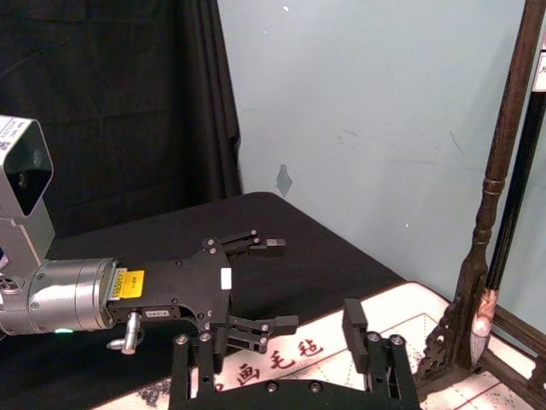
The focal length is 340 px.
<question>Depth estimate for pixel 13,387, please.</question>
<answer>About 35.5 cm</answer>
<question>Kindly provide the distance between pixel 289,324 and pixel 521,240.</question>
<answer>About 24.7 cm</answer>
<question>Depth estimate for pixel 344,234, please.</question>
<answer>About 58.3 cm</answer>
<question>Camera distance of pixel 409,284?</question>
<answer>About 44.8 cm</answer>
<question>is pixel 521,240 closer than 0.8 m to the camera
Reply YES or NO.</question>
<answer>YES</answer>
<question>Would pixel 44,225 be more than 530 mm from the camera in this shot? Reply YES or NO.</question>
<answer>NO</answer>
